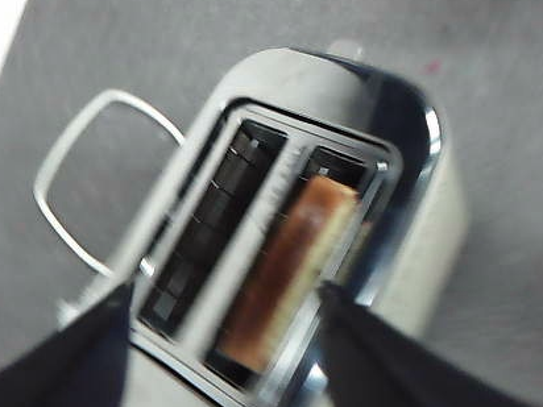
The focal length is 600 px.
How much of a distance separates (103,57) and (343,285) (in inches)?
18.74

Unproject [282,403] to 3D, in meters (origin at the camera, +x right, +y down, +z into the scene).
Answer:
(0.005, 0.101, 0.309)

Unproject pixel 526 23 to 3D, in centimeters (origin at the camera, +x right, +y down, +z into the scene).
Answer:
(21.1, -15.0, 51.2)

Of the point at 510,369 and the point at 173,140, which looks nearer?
the point at 510,369

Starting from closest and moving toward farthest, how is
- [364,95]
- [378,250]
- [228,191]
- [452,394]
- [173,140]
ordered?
[452,394] → [378,250] → [364,95] → [228,191] → [173,140]

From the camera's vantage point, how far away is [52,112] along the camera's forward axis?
68.4 cm

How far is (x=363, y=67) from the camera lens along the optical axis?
13.84 inches

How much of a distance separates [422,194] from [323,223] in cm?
5.4

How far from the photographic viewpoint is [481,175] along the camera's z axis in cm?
49.2

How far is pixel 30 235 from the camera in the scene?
0.646 m

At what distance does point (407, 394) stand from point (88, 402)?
1.97 inches

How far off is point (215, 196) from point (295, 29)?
0.910 ft

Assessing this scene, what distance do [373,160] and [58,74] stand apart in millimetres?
495

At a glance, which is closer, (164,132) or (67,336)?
(67,336)

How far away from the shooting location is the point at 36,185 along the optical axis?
663mm

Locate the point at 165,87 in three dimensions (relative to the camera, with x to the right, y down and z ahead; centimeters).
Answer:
(-11.4, -12.5, 63.1)

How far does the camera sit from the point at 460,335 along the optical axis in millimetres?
465

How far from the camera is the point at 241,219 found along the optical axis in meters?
0.411

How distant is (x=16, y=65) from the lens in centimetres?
72.7

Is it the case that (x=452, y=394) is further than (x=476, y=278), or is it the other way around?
(x=476, y=278)

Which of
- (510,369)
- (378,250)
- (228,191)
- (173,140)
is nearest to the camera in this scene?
(378,250)

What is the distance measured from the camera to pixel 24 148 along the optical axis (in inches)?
27.02

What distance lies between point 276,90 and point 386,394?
29.2 cm
